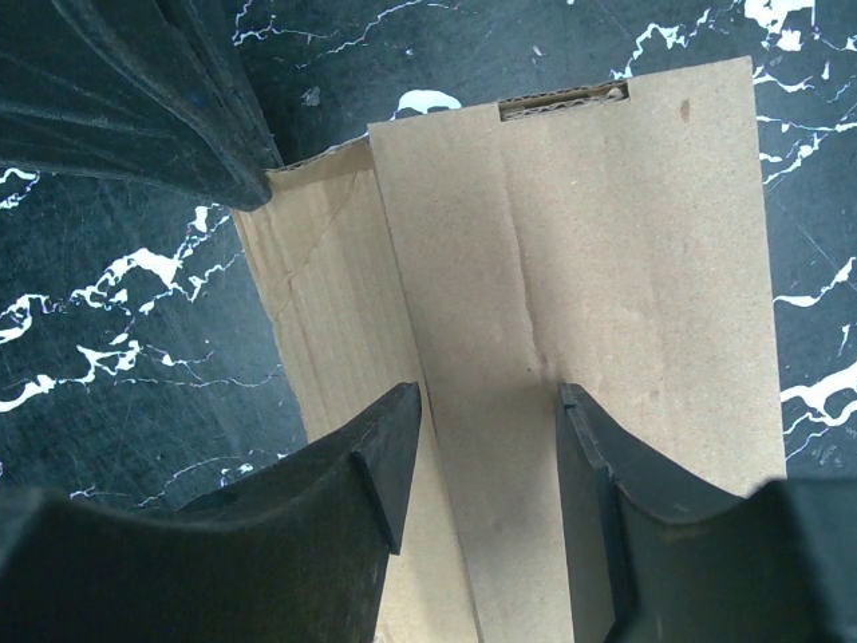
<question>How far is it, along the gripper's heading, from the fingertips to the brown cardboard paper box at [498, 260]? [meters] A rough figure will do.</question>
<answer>0.02 meters.</answer>
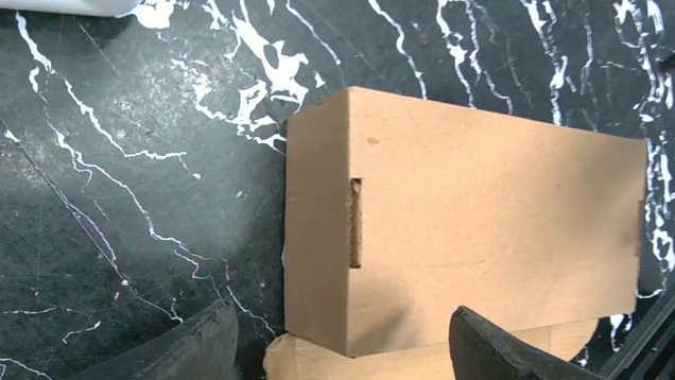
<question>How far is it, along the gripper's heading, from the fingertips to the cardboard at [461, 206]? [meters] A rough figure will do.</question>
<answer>0.05 meters.</answer>
